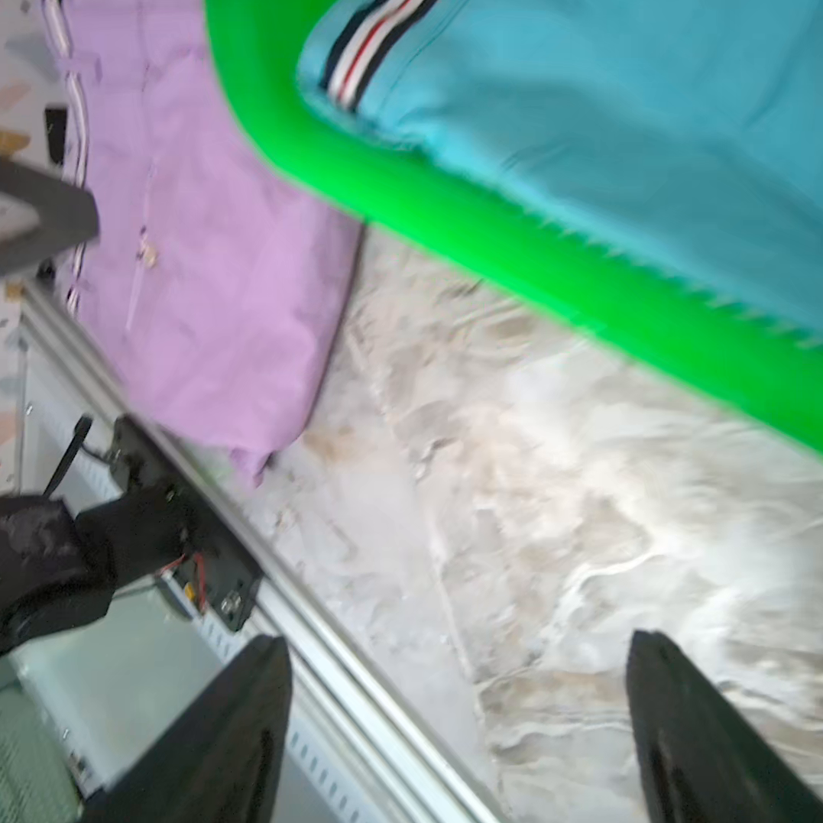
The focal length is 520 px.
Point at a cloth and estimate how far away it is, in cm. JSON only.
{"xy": [209, 282], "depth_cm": 31.5}
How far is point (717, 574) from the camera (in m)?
0.216
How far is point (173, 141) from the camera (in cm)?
31.8
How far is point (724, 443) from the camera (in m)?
0.207
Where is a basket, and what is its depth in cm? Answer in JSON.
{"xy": [795, 390], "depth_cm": 11.2}
